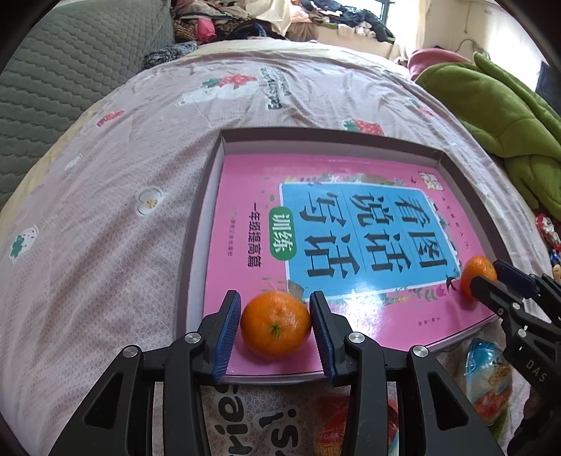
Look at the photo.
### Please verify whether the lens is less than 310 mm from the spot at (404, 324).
Yes

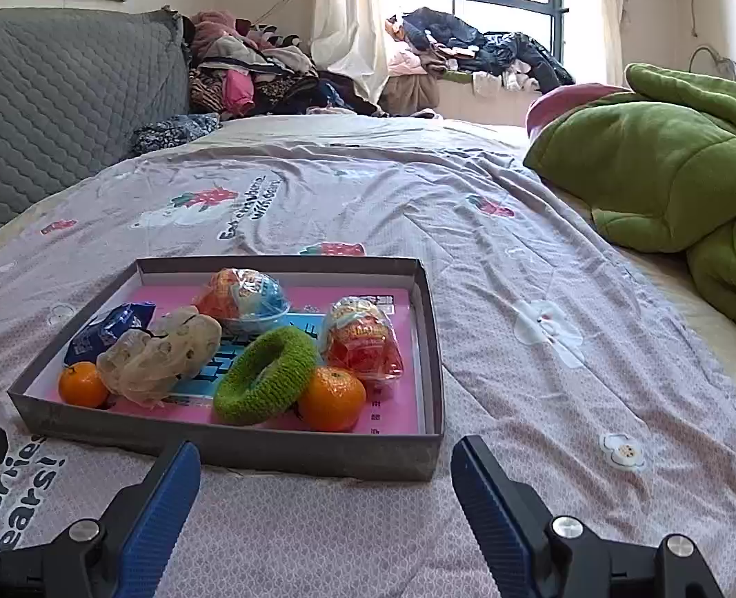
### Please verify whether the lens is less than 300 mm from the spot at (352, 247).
No

